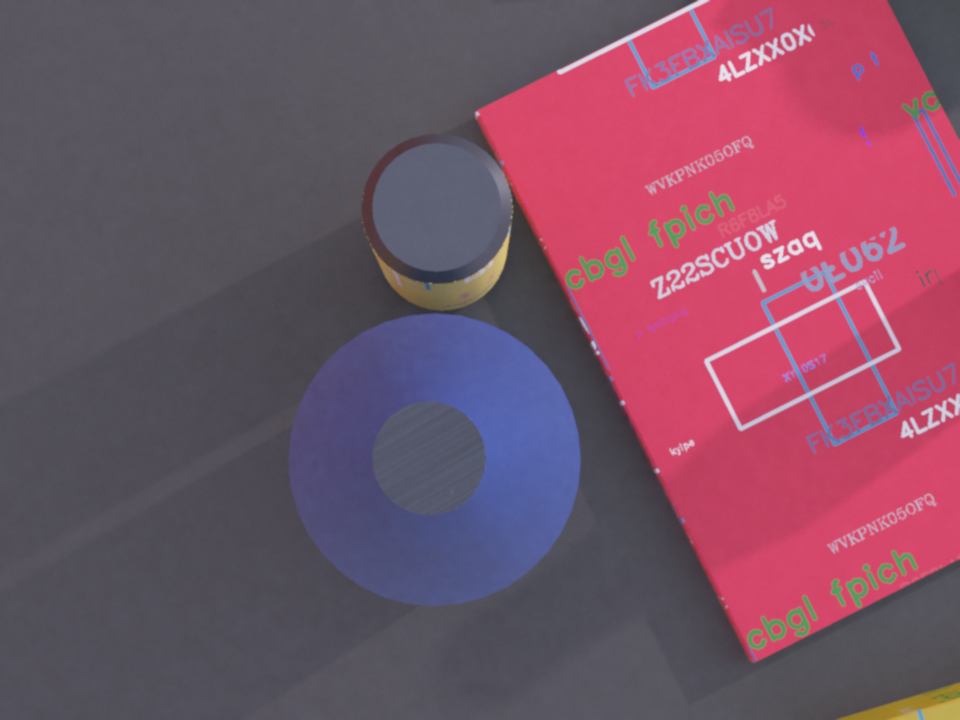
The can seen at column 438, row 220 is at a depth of 74.2 centimeters.
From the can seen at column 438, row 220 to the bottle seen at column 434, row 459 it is 19.6 centimeters.
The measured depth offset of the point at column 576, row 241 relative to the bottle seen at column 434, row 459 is 30.2 centimeters.
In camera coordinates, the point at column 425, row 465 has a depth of 56.1 centimeters.
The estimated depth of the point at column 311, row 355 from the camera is 87.4 centimeters.
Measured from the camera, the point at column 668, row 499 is 87.0 centimeters away.
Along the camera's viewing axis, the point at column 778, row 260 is 86.3 centimeters out.
